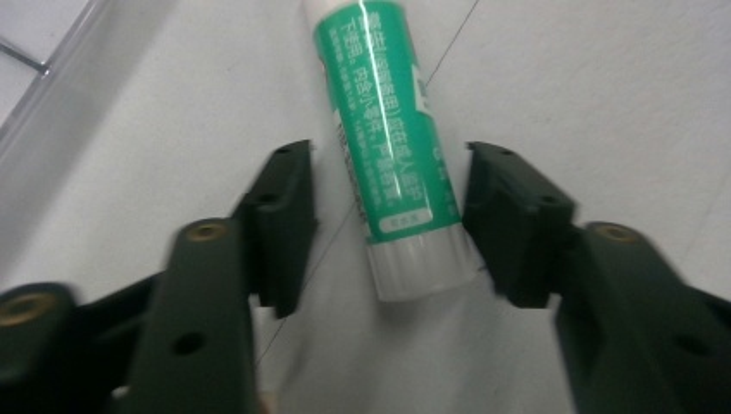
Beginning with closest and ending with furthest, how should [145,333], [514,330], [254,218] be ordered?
[145,333] < [254,218] < [514,330]

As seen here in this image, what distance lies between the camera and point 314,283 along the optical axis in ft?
0.35

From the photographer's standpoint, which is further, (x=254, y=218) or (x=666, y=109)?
(x=666, y=109)

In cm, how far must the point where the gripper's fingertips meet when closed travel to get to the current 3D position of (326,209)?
1.7

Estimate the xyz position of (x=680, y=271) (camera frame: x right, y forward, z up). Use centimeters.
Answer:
(9.4, 11.1, -1.9)

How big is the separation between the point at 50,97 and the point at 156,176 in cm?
4.0

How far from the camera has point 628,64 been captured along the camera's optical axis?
11.5 cm

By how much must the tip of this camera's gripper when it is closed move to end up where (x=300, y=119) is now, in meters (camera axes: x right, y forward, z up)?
(-0.024, 0.004, 0.021)

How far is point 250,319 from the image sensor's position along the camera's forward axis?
60mm

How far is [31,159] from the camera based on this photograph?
109 mm

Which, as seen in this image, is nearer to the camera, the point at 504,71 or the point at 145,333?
the point at 145,333

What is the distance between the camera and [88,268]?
107 mm

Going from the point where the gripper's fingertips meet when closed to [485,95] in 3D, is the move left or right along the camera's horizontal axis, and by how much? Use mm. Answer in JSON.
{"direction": "right", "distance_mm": 32}

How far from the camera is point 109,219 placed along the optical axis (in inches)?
4.25

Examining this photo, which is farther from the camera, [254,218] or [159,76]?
[159,76]

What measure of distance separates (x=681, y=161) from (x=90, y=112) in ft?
0.59

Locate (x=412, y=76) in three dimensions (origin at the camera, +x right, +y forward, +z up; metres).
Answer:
(0.011, 0.089, 0.031)

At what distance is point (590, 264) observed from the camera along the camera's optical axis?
0.212ft

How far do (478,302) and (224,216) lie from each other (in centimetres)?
7.8

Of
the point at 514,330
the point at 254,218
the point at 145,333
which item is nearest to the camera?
the point at 145,333

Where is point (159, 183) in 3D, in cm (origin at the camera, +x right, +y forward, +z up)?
(-6.0, 10.9, 0.7)

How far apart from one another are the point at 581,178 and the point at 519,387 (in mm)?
64

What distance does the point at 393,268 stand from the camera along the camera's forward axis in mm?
86

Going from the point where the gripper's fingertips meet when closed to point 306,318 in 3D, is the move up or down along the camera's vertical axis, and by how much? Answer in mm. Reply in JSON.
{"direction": "down", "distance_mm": 36}

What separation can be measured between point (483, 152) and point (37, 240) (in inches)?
4.98

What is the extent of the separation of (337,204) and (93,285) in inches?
2.89

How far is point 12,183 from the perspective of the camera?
4.26 inches
